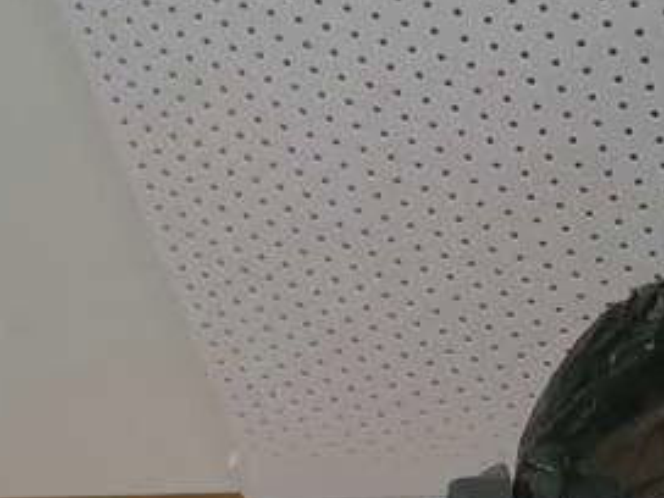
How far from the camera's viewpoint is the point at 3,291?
2.834 ft

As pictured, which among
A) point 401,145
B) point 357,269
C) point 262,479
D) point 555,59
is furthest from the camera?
point 262,479

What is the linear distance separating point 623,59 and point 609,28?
0.020 metres

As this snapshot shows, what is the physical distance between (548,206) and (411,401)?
187mm

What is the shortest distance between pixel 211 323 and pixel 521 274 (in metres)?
0.243

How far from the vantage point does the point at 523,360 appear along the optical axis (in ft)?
2.079

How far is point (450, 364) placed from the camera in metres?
0.660

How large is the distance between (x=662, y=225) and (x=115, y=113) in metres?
0.372

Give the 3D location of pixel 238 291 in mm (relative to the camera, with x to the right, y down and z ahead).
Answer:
(-65, 31, 705)

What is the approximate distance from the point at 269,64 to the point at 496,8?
0.153m

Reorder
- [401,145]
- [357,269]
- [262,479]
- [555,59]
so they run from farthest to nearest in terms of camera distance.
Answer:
[262,479]
[357,269]
[401,145]
[555,59]

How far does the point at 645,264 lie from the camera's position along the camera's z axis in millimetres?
571

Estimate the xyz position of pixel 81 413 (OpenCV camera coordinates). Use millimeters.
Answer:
(-218, 147, 890)

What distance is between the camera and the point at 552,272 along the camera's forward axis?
23.53 inches

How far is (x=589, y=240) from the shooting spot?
22.81 inches

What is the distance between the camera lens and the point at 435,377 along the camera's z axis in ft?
2.193

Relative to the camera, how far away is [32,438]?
931 millimetres

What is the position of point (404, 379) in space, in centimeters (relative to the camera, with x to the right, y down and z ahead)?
(5.2, 9.3, 68.0)

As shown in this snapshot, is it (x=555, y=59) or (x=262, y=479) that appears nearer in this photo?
(x=555, y=59)

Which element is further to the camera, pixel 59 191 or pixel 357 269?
pixel 59 191

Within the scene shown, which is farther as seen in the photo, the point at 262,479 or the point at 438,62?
the point at 262,479

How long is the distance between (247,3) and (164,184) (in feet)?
0.488

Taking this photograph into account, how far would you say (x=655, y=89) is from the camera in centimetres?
52.5
